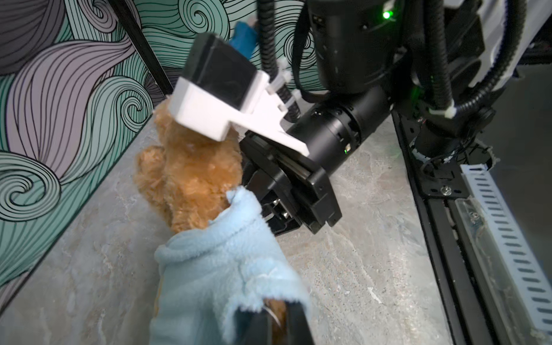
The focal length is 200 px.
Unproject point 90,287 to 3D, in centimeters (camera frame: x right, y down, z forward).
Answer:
(-33.4, 19.3, 34.9)

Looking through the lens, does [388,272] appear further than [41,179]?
No

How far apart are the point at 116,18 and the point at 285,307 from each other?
0.835 m

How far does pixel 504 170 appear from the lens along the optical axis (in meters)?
0.360

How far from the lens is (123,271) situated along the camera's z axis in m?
0.357

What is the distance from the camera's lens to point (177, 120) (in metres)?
0.105

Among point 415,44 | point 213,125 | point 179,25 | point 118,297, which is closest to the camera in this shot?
point 213,125

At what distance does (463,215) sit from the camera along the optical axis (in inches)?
12.66

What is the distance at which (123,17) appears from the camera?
588 mm

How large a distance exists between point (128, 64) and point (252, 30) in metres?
0.720

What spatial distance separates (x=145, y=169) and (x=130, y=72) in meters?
0.640

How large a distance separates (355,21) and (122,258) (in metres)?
0.487

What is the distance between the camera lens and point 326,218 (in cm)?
15.7

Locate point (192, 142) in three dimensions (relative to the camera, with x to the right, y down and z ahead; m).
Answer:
(-0.062, -0.021, 0.148)

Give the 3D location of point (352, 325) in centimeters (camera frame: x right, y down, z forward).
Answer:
(10.4, 19.3, 26.3)

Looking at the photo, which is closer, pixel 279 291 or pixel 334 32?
pixel 279 291

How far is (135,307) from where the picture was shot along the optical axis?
1.039ft

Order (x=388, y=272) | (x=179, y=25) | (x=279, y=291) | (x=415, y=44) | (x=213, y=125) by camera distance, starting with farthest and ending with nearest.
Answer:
(x=179, y=25), (x=388, y=272), (x=415, y=44), (x=213, y=125), (x=279, y=291)

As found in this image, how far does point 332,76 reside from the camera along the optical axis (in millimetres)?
153

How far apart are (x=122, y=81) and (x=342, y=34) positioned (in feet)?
2.365

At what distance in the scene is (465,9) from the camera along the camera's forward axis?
15.3cm

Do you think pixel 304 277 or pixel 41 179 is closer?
pixel 304 277

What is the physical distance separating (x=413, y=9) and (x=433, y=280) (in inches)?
12.38
